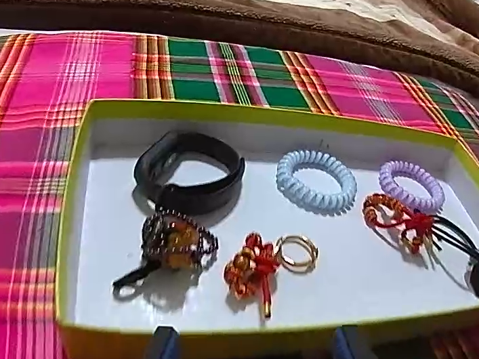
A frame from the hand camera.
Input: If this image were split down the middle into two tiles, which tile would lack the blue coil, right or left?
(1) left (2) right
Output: (1)
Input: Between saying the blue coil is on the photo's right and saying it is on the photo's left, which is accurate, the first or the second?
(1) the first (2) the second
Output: (1)
